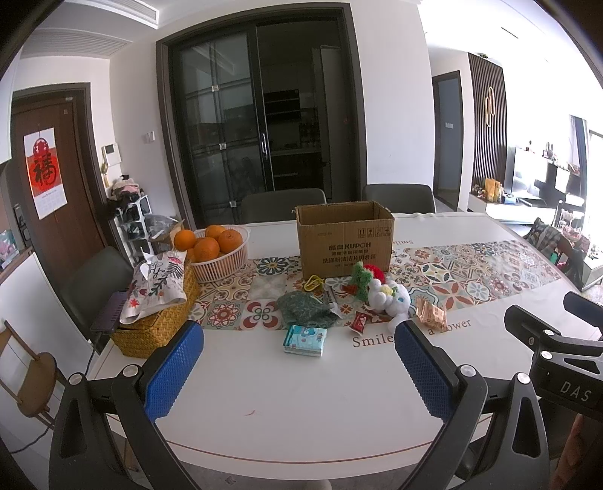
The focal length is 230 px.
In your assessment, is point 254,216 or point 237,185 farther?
point 237,185

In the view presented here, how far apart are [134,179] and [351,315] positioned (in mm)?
2120

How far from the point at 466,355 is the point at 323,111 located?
6.043 ft

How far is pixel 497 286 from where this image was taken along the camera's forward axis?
0.458 m

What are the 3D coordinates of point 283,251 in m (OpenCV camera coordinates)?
(-0.047, -0.015, 0.731)

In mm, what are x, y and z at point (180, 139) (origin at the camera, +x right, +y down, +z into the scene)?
(-979, -967, 1557)

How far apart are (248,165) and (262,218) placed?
95.1cm

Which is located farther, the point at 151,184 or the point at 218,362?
the point at 151,184

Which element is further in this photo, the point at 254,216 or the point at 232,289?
the point at 254,216

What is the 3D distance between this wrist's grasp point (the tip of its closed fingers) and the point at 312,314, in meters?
0.314

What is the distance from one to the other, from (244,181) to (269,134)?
49.9cm

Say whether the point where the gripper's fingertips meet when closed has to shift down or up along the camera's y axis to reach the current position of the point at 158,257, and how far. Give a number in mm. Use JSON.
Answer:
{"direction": "up", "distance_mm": 33}

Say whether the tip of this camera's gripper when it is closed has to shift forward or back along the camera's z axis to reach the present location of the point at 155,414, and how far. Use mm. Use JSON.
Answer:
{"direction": "back", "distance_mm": 73}

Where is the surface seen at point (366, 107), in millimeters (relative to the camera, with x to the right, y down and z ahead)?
(483, -1058, 1353)

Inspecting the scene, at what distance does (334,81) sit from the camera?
143.7 centimetres

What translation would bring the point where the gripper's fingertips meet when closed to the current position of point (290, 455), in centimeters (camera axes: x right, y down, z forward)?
(-1.2, 24.4, 10.4)

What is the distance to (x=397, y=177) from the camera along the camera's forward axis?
63.46 inches

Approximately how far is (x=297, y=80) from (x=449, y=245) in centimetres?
170.1

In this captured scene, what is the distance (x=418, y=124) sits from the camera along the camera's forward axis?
1378 millimetres

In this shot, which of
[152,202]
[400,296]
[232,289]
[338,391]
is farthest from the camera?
[152,202]

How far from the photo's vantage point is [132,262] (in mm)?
1769

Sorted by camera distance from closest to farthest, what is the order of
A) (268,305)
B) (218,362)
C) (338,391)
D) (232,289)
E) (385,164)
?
(338,391) < (218,362) < (268,305) < (232,289) < (385,164)

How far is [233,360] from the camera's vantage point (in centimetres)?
39.2

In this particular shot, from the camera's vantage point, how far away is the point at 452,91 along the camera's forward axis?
223.7 centimetres

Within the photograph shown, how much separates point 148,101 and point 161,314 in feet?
6.274

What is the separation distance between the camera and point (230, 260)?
0.613 meters

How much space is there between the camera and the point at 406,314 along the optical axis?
41.5 centimetres
